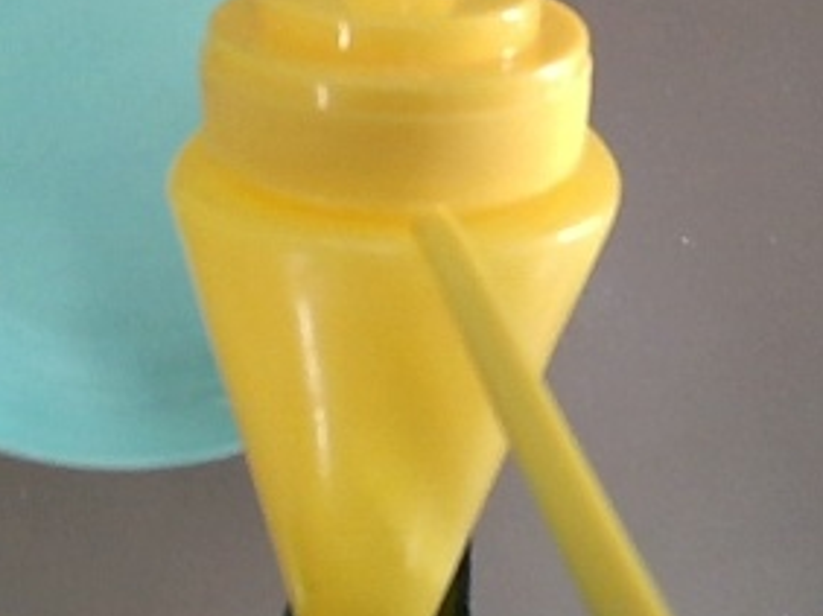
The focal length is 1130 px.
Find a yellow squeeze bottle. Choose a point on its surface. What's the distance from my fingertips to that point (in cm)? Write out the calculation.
Where the fingertips would meet: at (396, 586), depth ~ 16.4 cm
Yellow squeeze bottle: at (395, 80), depth ~ 10.6 cm
Ahead = object depth - fingertip depth = 10.6 - 16.4 = -5.8 cm
Right of the fingertips ~ 0.4 cm
Down from the fingertips ~ -6.9 cm
Straight-line distance = sqrt(ahead**2 + right**2 + down**2) = sqrt((-5.8)**2 + 0.4**2 + (-6.9)**2) = 9.0 cm
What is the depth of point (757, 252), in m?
0.425
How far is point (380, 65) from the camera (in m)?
0.107
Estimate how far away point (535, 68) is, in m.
0.110
